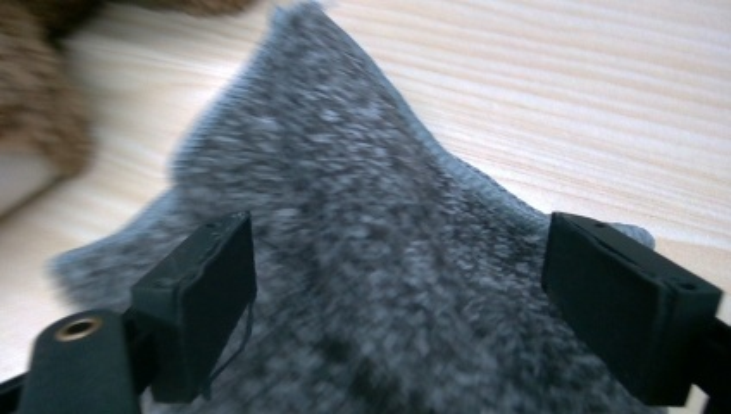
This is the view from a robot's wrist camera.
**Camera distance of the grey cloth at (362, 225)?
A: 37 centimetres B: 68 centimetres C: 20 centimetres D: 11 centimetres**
D

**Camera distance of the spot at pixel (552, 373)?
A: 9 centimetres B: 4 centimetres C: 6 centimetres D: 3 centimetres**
A

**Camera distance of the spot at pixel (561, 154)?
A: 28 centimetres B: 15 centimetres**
B

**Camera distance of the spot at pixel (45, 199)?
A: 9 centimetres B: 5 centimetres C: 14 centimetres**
C

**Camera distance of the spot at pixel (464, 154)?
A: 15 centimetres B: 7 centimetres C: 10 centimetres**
A

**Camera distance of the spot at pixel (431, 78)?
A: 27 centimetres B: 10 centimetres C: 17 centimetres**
C

